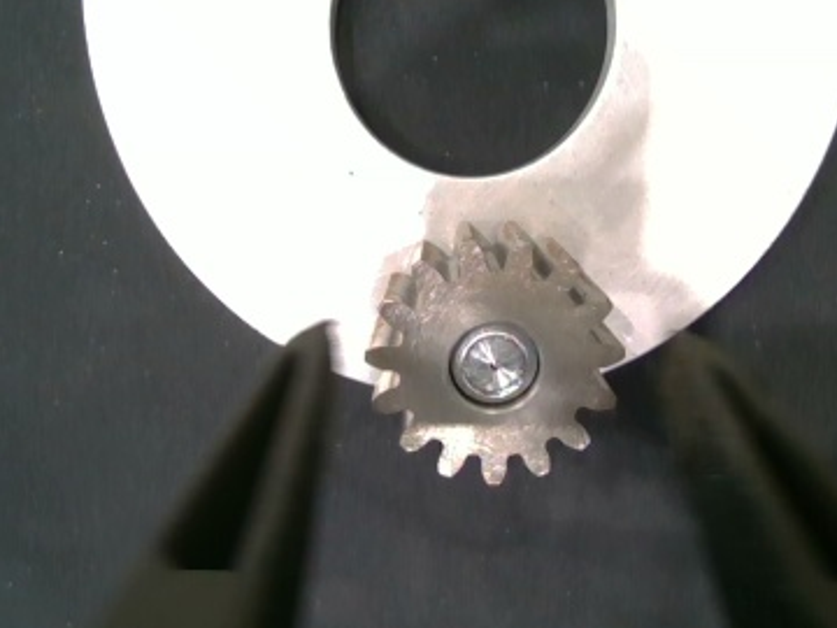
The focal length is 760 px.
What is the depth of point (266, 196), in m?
0.141
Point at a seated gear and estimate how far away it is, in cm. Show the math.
Position in the image: (494, 366)
Edge pixels: (435, 441), (563, 249)
Size in pixels = sqrt((563 - 435)^2 + (441 - 249)^2) = 231 px
True size ≈ 3.7 cm
Distance from the camera = focal length * true size / size in pixels = 760 * 3.7 / 231 = 12.2 cm
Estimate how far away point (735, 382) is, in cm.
11.0
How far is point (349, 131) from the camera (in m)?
0.137
